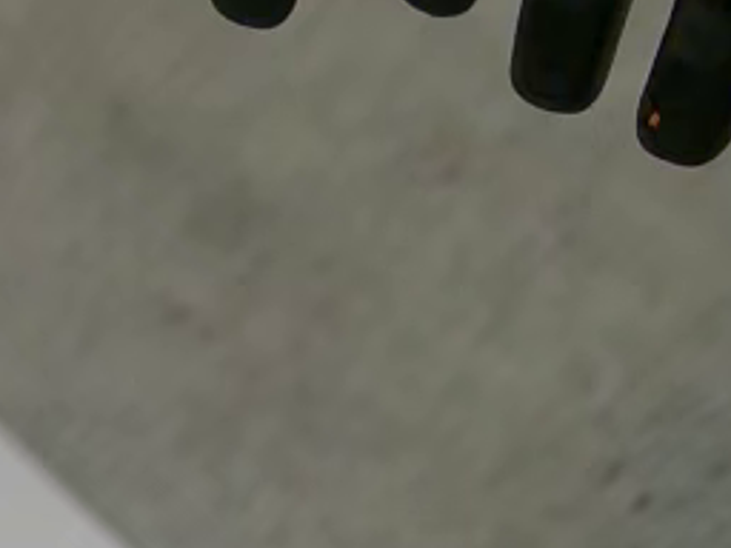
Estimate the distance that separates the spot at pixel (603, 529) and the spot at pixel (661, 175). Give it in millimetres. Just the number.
177
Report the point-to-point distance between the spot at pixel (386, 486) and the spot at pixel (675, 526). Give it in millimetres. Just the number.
147
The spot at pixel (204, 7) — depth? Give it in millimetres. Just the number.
537
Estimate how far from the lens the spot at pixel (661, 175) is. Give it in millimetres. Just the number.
559
